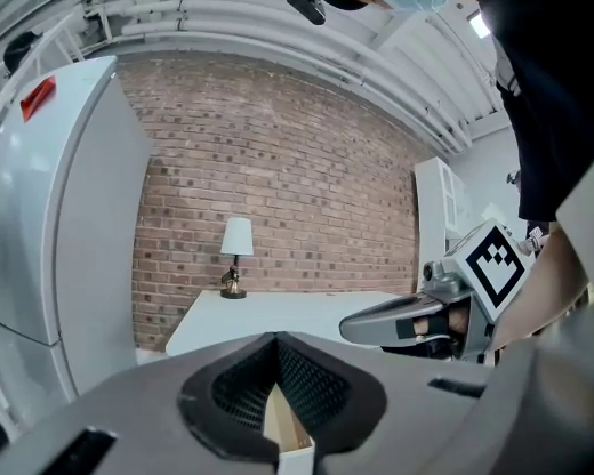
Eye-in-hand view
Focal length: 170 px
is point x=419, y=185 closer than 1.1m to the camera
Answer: no
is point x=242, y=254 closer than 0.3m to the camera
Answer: no
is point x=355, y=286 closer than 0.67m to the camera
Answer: no
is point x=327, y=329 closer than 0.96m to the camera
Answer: yes
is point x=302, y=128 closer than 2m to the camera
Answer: yes
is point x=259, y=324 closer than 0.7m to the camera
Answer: yes
